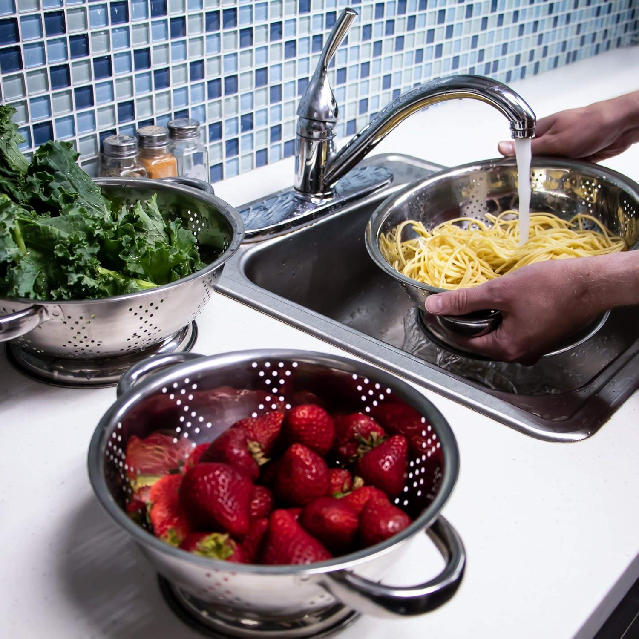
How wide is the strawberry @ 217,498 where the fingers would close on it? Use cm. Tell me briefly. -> Just about 4cm.
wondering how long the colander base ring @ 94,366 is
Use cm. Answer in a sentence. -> I'd put the colander base ring @ 94,366 at 14cm.
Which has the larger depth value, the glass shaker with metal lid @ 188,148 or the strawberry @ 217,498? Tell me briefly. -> the glass shaker with metal lid
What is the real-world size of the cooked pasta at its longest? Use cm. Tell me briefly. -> Maybe 22cm.
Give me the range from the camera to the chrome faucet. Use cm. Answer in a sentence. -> It's about 109cm away.
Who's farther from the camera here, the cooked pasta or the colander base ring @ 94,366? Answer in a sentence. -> My answer is the cooked pasta.
